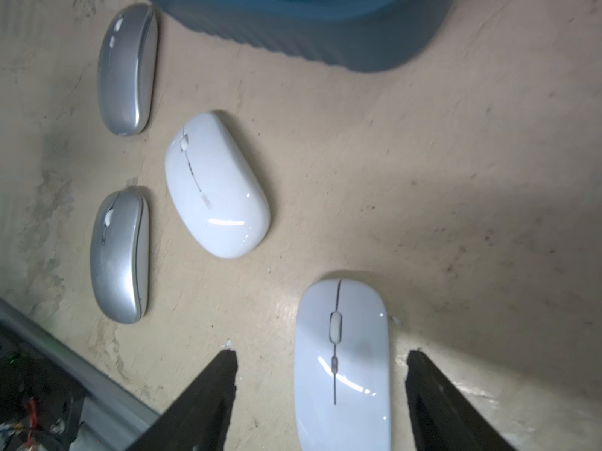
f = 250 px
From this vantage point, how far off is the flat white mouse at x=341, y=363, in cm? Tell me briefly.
The estimated depth of the flat white mouse at x=341, y=363 from the camera is 13.9 cm.
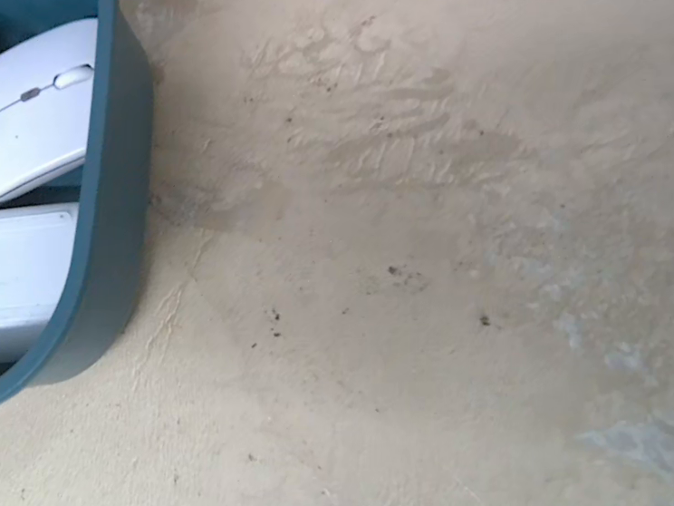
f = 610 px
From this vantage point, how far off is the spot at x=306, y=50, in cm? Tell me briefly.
The estimated depth of the spot at x=306, y=50 from the camera is 23.7 cm.
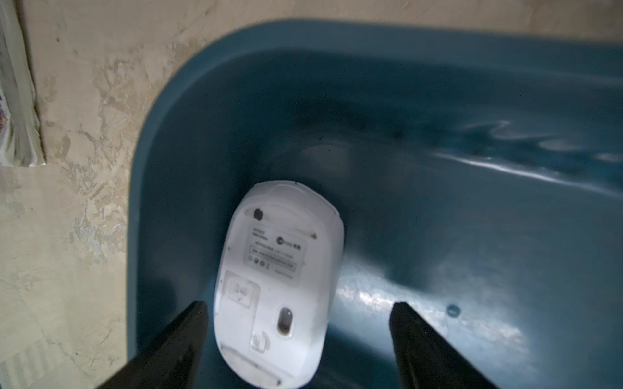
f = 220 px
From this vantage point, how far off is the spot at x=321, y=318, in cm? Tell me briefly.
The estimated depth of the spot at x=321, y=318 from the camera is 8.9 cm.
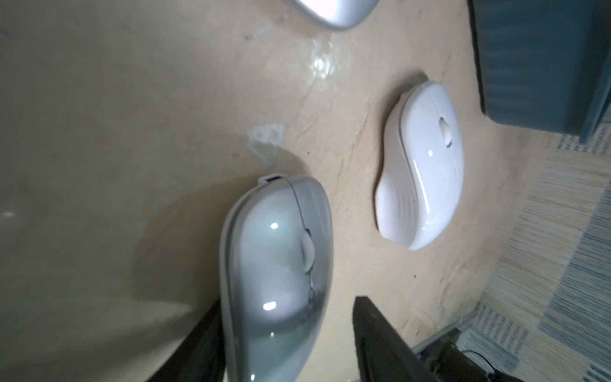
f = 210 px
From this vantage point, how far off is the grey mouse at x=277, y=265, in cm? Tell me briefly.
The estimated depth of the grey mouse at x=277, y=265 from the camera is 7.0 cm.
